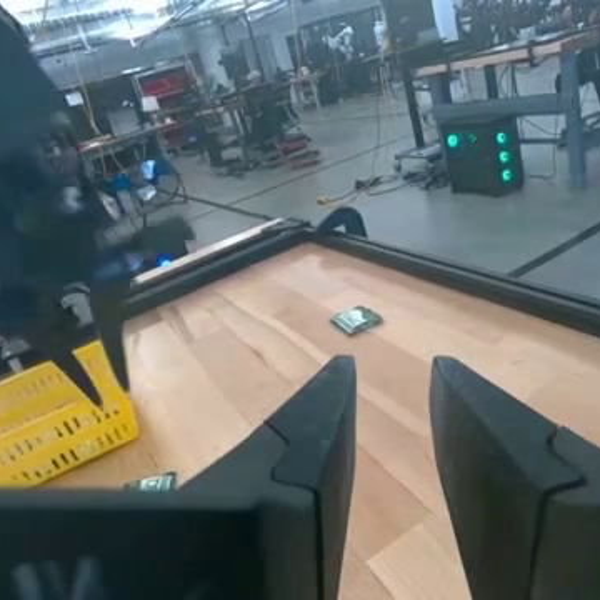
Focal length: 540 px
> To get the yellow bin located at (22, 430) straight ahead of the gripper, up or down in its camera view?
down
> L/R offset to the yellow bin located at (22, 430) from the tips, in cm? Number only. Positive means right.
-24.6
> How much further along its pointing direction must the tool tip go to reach the level of the yellow bin located at (22, 430), in cm? Number only.
23.6
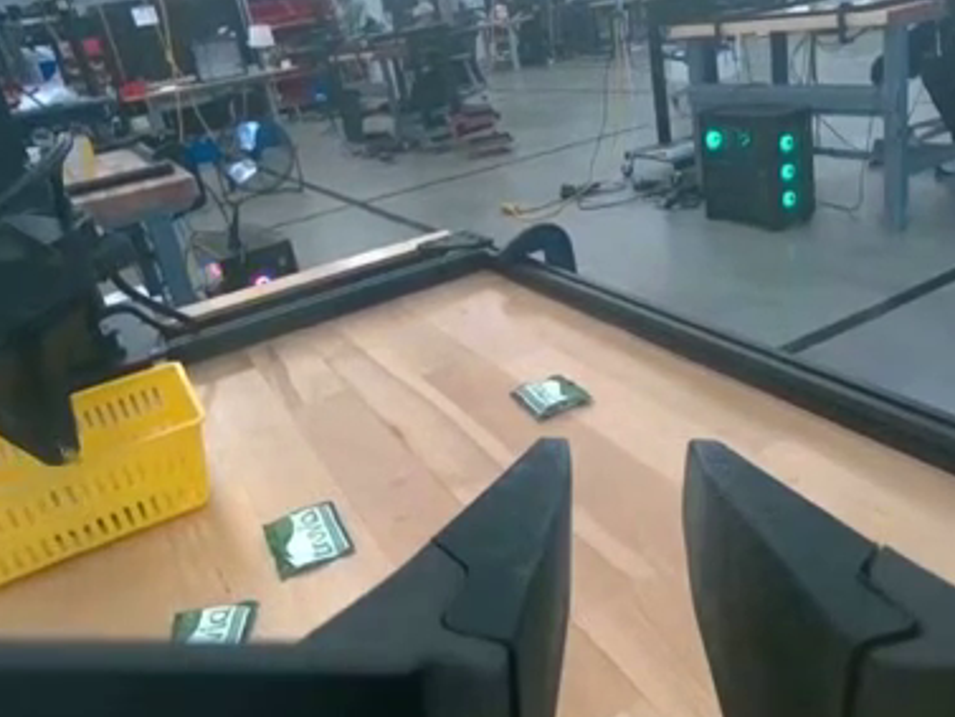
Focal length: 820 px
> To get the yellow bin located at (1, 515) straight ahead of the gripper, up or down in its camera view?
down
> L/R offset to the yellow bin located at (1, 515) from the tips, in cm? Number only. Use signs: + is right.
-29.1
> How much further along its pointing direction must the tool tip go to reach the level of the yellow bin located at (1, 515), in cm? Number only.
26.1
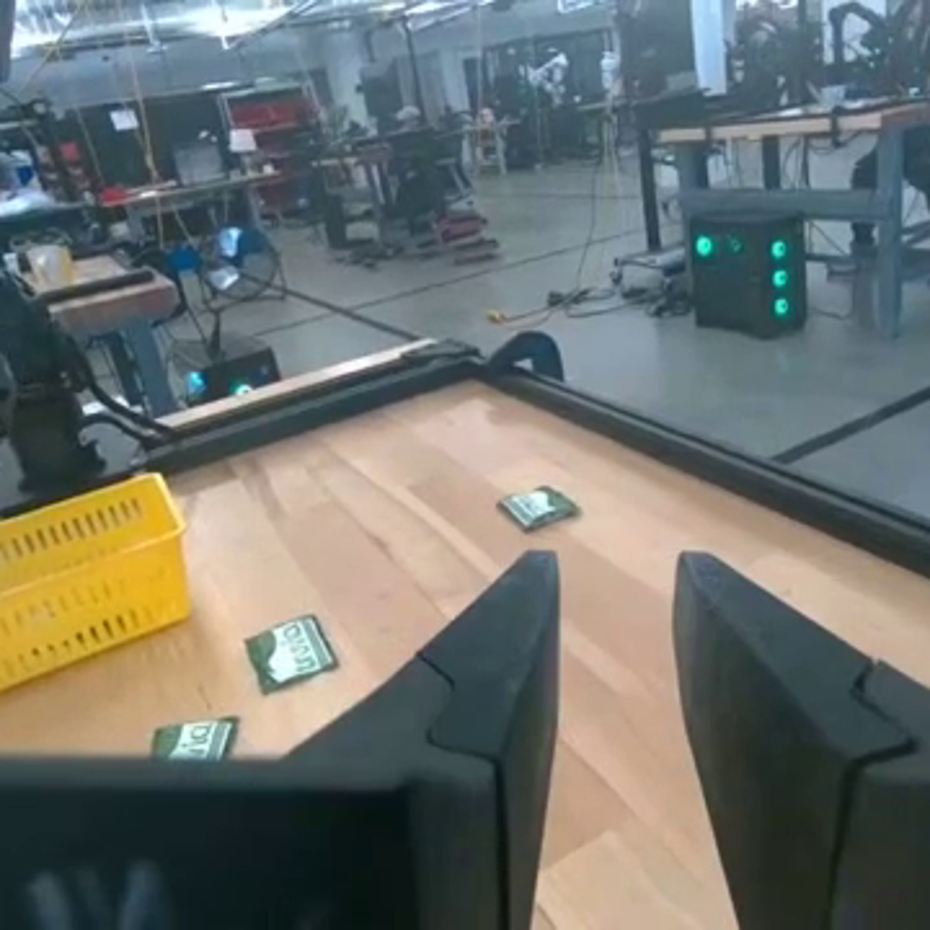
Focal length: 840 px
> L/R offset to the yellow bin located at (24, 595) from the tips, in cm? Number only. Use signs: + is right.
-27.0
> How much further along its pointing direction must the tool tip go to reach the level of the yellow bin located at (24, 595), in cm? Number only.
27.2
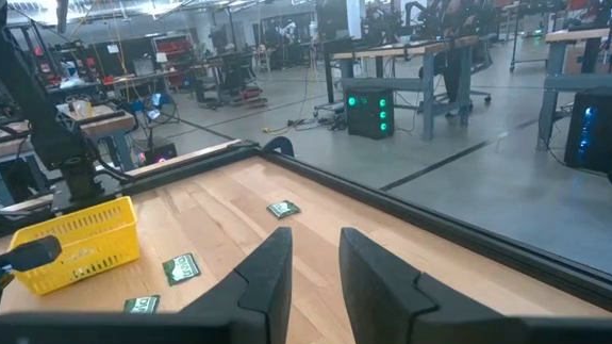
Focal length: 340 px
> L/R offset to the yellow bin located at (106, 241) from the tips, in cm? Number only. Use signs: + is right.
-23.9
> How much further along its pointing direction must the tool tip go to reach the level of the yellow bin located at (106, 241), in cm? Number only.
29.5
